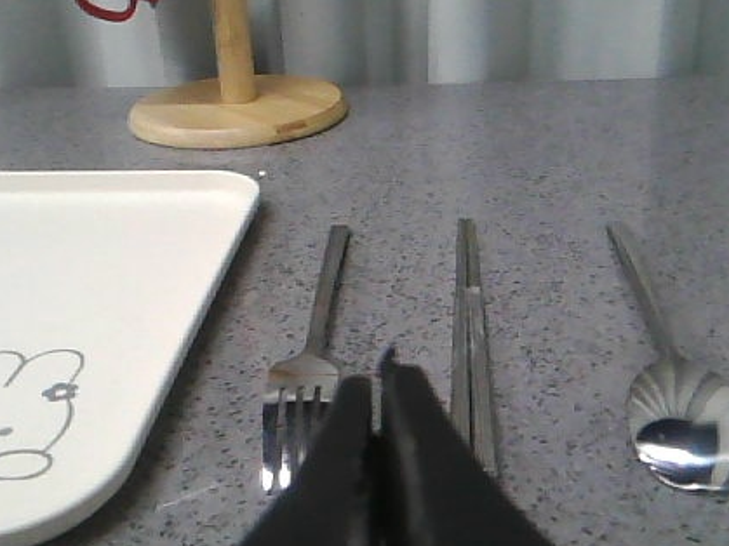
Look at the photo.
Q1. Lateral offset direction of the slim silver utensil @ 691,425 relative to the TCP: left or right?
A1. right

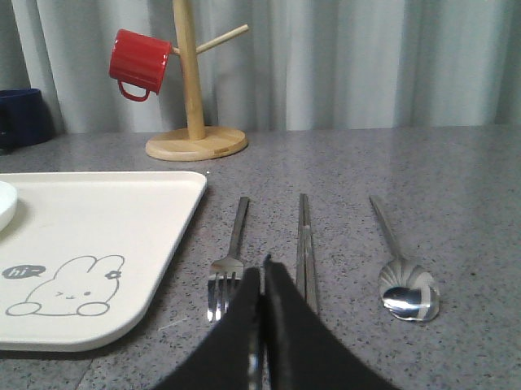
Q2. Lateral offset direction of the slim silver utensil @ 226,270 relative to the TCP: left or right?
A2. left

